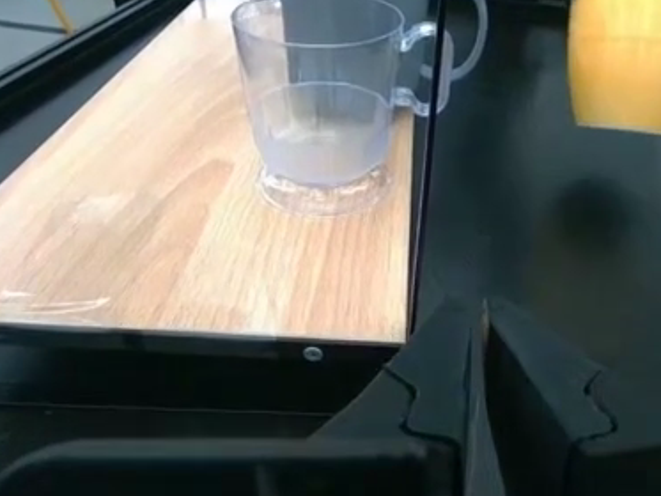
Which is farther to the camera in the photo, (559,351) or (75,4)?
(75,4)

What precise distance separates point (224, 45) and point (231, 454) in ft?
1.46

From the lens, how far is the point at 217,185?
11.57 inches

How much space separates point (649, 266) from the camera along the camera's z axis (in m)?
0.29

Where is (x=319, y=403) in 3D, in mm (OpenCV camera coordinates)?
(-3, 65, 247)

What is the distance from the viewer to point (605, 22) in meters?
0.31

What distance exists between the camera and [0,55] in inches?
100.07

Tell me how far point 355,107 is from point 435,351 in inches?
7.33

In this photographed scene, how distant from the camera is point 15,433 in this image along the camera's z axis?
247 millimetres

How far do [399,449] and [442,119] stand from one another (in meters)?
0.42

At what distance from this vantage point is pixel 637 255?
294 millimetres

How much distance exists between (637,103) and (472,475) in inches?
9.46

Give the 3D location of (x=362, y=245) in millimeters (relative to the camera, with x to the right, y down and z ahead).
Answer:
(14, -1, 247)

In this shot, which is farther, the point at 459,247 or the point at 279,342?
the point at 459,247

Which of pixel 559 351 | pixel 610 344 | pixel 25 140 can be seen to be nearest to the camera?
pixel 559 351

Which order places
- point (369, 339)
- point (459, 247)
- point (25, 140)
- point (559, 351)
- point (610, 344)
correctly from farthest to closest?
point (25, 140), point (459, 247), point (610, 344), point (369, 339), point (559, 351)

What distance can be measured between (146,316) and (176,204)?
73 millimetres

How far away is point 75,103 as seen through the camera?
47.2cm

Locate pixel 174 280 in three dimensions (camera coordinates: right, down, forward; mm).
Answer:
(-60, 13, 240)

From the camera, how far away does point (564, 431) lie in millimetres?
59

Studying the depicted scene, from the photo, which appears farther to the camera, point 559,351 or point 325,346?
point 325,346

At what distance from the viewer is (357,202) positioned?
0.27 metres

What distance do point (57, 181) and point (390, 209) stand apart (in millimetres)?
163
